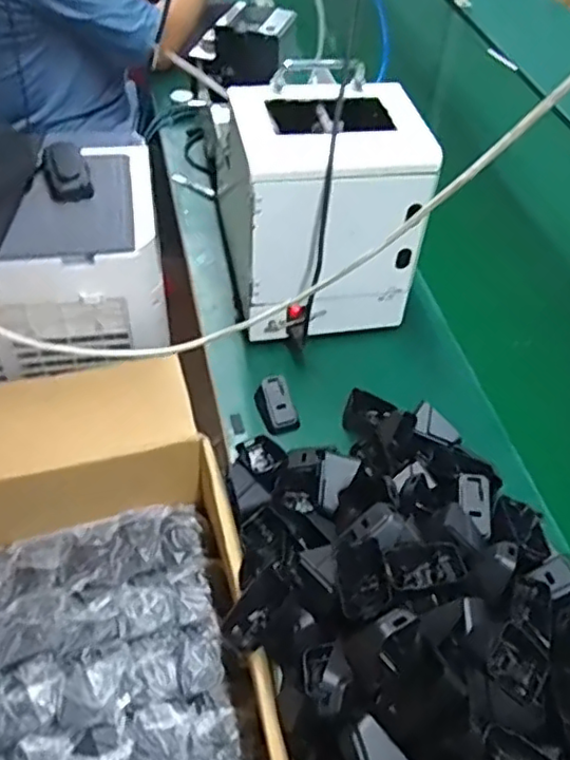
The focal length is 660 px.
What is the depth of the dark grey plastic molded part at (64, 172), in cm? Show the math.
Edges: (56, 142), (76, 202)
Actual span ≈ 8.9 cm
Span in the image = √((76 − 56)² + (202 − 142)²) = 63 px
Distance = focal length × actual span ÷ span in the image = 660 × 8.9 ÷ 63 = 93.2 cm
